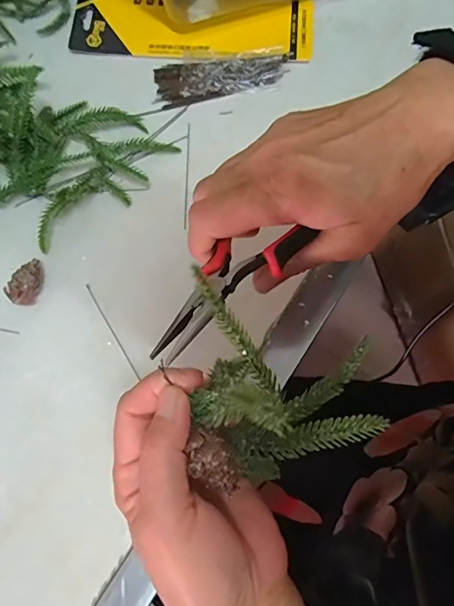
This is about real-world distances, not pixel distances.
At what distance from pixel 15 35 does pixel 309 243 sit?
1.235 feet

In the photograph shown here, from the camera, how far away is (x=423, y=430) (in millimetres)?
401

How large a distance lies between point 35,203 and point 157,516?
28.5cm

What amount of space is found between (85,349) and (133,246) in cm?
8.8

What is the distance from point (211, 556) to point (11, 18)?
482mm

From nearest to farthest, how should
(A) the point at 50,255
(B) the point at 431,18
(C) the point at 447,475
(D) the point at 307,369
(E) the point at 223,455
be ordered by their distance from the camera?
(E) the point at 223,455
(C) the point at 447,475
(A) the point at 50,255
(B) the point at 431,18
(D) the point at 307,369

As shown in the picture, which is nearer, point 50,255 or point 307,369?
point 50,255

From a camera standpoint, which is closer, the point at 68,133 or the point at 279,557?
the point at 279,557

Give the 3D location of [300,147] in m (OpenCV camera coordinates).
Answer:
(0.036, -0.076, 0.226)

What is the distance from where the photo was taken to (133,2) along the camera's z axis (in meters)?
0.438

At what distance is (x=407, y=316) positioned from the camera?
102.3cm

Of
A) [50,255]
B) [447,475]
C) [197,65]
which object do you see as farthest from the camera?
[197,65]

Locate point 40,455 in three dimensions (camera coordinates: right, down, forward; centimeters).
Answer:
(-13.1, 10.8, 33.0)

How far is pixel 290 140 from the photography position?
0.232 m

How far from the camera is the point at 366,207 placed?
0.719ft

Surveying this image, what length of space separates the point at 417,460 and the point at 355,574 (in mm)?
167

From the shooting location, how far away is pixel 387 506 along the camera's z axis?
359mm

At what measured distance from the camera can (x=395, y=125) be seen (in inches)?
8.56

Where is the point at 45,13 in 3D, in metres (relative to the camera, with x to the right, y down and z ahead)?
(-0.173, -0.277, 0.442)

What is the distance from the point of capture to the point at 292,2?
434 mm

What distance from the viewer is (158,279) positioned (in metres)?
0.356

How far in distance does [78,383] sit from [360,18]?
417 mm

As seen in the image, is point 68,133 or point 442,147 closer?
point 442,147
